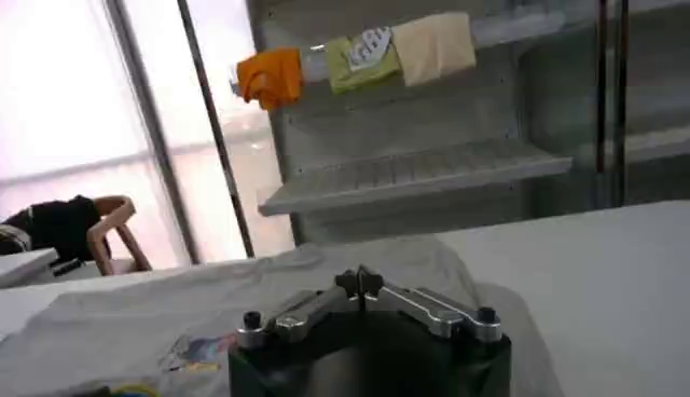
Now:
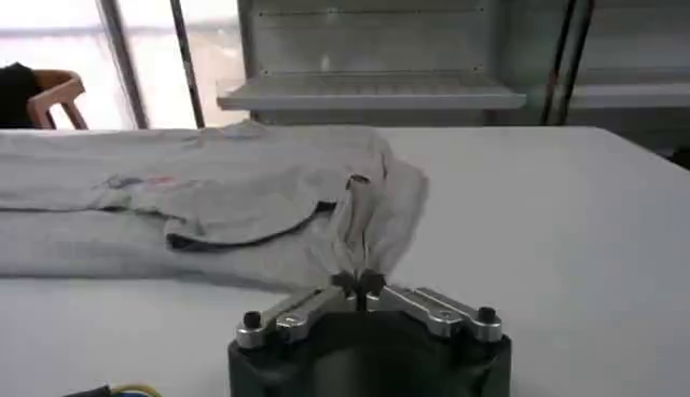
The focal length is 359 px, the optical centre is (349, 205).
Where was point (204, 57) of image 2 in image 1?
[241, 164]
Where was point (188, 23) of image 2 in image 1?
[224, 134]
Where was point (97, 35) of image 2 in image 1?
[147, 159]
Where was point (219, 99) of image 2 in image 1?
[260, 207]
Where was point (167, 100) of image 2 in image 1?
[209, 208]
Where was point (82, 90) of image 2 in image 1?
[133, 211]
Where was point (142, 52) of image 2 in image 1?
[185, 168]
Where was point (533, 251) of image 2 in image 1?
out of view
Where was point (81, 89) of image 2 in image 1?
[132, 210]
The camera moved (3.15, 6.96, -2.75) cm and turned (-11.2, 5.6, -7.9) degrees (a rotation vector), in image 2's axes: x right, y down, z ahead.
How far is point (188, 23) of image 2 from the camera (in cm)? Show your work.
In image 1: (224, 134)
Lens distortion: small
With the camera's turn undone = (224, 134) rotated by (11.2, -5.6, 7.9) degrees = (191, 31)
Parallax in y = 31 - 23 = 8 px, too small to triangulate
Depth by eye: about 153.1 cm
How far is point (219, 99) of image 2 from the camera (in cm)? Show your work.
In image 1: (260, 207)
Lens distortion: small
With the camera's turn undone = (260, 207) rotated by (11.2, -5.6, 7.9) degrees = (225, 120)
Parallax in y = 120 - 99 = 21 px
Pixels from centre = 120 - 205 = -85 px
Depth = (focal length * move down - pixels from centre * move ahead) / parallax = (359 * 6.96 - (-85) * (-2.75)) / 21 = (2498.64 - 233.75) / 21 = 2264.89 / 21 = 107.9 cm
